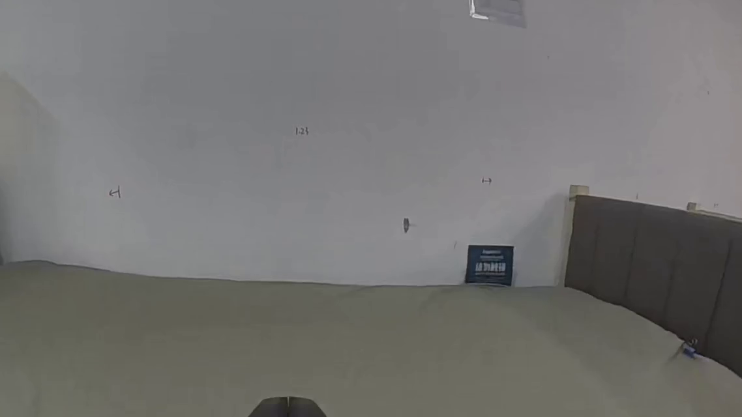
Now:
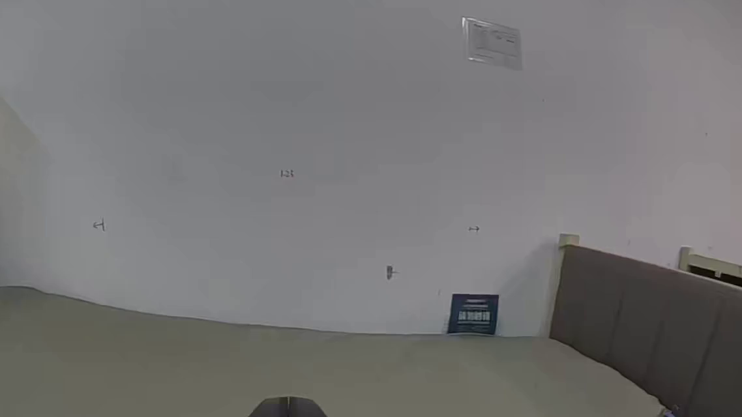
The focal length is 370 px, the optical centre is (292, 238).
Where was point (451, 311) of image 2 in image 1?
[468, 262]
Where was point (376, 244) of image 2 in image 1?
[391, 197]
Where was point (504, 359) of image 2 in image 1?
[521, 309]
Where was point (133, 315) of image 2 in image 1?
[153, 278]
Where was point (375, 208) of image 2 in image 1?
[389, 161]
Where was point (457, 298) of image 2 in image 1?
[473, 249]
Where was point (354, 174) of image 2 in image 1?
[367, 129]
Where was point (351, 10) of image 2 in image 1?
out of view
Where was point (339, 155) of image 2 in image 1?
[351, 111]
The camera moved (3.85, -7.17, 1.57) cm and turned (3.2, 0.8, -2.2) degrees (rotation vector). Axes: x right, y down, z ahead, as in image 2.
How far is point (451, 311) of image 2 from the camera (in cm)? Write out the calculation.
In image 1: (468, 262)
Lens distortion: too large to triangulate
Estimated depth ≈ 112.1 cm
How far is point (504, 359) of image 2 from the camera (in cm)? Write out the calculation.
In image 1: (521, 309)
Lens distortion: too large to triangulate
Estimated depth ≈ 85.7 cm
